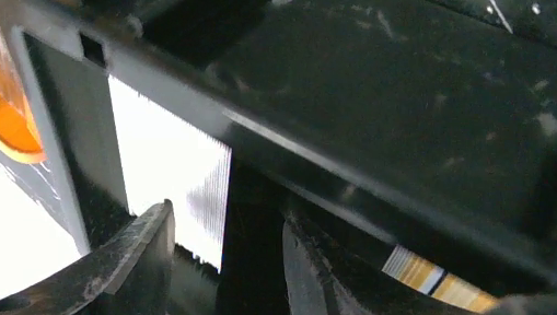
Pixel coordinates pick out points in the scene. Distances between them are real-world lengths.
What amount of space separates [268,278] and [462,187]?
112 millimetres

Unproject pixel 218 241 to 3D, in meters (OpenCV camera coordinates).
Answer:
(-0.020, 0.028, 0.156)

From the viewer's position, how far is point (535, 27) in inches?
4.72

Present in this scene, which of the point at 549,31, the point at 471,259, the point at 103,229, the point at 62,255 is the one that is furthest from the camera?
the point at 62,255

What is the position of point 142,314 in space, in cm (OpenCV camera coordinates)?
(-3.0, 3.4, 10.1)

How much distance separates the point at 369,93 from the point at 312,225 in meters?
0.040

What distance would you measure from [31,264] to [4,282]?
3.0 centimetres

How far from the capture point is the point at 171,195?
0.155 m

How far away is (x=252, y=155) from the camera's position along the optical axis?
8.1 cm

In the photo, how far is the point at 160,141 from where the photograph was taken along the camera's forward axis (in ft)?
0.451

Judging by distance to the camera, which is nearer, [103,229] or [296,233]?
[296,233]

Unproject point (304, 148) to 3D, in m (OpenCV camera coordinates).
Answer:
(0.004, -0.001, 0.073)

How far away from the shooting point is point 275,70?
0.308 feet

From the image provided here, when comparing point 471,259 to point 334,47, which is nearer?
point 471,259

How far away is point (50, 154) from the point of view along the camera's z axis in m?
0.135

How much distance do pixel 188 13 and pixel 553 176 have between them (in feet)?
0.239

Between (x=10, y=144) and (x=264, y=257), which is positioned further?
(x=10, y=144)

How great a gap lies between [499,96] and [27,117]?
270mm

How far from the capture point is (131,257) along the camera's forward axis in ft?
0.308

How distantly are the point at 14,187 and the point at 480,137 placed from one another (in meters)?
0.511

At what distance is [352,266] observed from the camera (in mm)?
94

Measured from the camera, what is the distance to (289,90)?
9.0cm

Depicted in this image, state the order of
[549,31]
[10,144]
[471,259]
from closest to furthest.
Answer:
[471,259] < [549,31] < [10,144]
